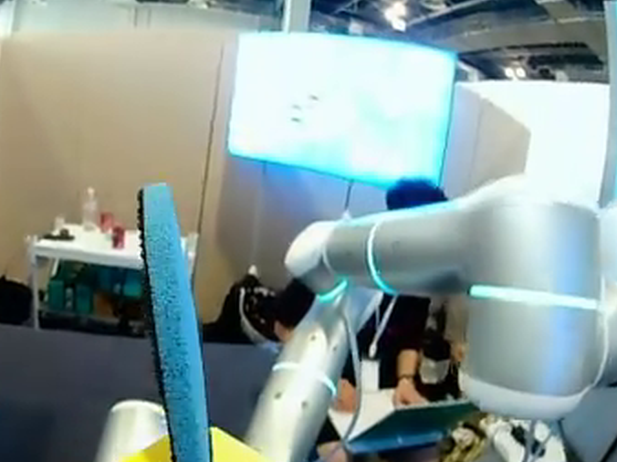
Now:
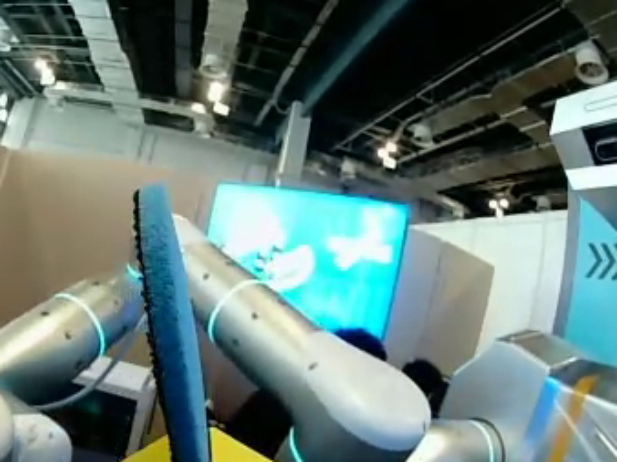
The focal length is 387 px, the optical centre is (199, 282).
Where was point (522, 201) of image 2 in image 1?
[540, 73]
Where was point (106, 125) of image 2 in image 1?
[96, 8]
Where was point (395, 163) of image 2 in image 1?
[404, 25]
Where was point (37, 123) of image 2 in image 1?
[22, 20]
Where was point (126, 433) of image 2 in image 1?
hidden
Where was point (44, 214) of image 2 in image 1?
[46, 100]
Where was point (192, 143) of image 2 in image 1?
[189, 13]
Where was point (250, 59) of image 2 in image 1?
out of view
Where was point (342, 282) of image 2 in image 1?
[390, 132]
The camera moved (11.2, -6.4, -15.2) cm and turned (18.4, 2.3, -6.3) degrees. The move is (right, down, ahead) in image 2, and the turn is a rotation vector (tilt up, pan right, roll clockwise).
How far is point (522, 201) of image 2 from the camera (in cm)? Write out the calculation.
In image 1: (540, 73)
Lens distortion: too large to triangulate
Depth by eye ≈ 507.2 cm
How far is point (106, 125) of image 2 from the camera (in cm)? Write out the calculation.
In image 1: (96, 8)
Lens distortion: too large to triangulate
Depth by eye ≈ 720.9 cm
